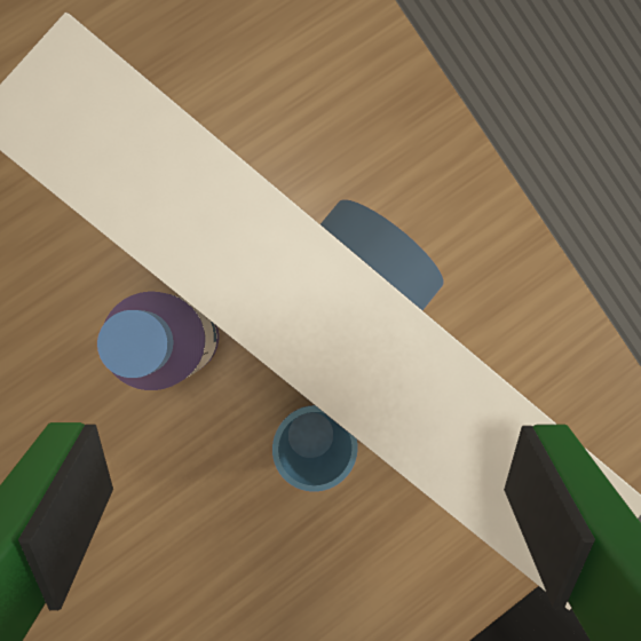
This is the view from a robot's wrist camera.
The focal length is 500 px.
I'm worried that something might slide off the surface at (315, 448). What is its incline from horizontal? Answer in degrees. 0°
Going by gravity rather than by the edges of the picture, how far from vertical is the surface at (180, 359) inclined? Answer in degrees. 28°
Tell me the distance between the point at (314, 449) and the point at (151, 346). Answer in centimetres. 15.6 cm
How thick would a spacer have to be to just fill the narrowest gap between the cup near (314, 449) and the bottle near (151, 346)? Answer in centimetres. 5.8 cm
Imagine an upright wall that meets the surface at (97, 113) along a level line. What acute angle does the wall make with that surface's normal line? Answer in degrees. 0°
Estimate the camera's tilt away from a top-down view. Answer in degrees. 5°
